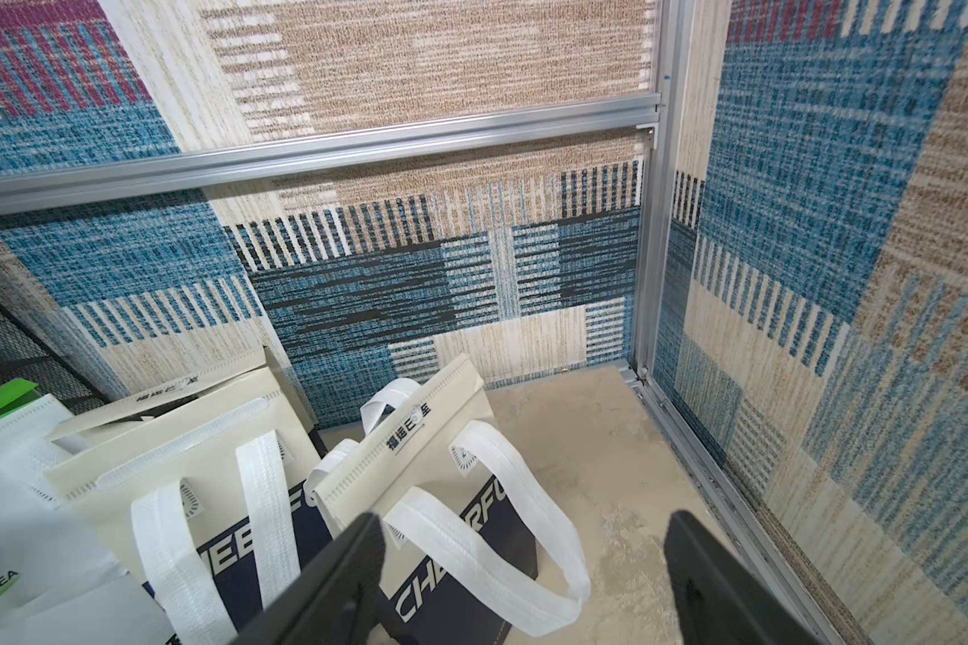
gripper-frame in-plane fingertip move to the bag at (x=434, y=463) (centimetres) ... 6.4 to the left / 11.2 down
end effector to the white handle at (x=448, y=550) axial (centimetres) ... 8.5
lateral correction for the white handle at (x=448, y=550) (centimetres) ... 4.6 to the left
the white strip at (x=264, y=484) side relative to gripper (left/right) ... left
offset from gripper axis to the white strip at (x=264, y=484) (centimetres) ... 18.4 to the left / 12.7 down
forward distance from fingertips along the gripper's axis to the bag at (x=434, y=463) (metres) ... 0.134
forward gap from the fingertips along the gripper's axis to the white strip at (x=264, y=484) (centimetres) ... 12.8
